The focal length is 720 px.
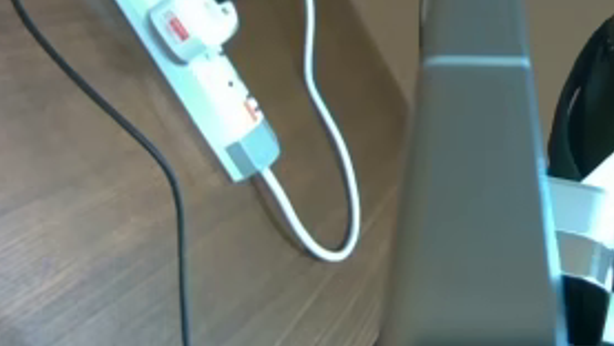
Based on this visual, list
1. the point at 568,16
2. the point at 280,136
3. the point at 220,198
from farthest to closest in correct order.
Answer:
the point at 568,16, the point at 280,136, the point at 220,198

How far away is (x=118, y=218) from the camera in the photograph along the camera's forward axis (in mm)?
482

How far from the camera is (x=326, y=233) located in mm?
668

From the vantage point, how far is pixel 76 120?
19.16 inches

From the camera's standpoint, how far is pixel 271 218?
609 millimetres

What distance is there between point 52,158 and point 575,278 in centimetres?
37.8

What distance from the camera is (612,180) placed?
0.492 feet

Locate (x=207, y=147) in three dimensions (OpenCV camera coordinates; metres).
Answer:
(-0.072, -0.021, 0.579)

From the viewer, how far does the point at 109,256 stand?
46.5 centimetres

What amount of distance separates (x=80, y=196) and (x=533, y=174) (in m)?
0.422

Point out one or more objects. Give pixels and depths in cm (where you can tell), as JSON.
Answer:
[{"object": "black cable", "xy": [182, 269]}, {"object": "strip", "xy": [216, 96], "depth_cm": 57.2}, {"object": "phone", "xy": [468, 247], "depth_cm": 6.6}, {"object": "white plug adapter", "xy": [191, 23], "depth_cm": 53.1}]

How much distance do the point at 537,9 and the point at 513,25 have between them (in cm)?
81.7

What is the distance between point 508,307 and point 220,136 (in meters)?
0.525

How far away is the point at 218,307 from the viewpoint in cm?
52.0

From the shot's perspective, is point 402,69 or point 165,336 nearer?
point 165,336

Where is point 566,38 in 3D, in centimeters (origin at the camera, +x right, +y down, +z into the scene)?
(32.4, -16.7, 85.3)

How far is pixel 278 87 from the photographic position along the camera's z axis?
70.3 centimetres

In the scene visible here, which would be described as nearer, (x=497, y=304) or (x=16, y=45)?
(x=497, y=304)
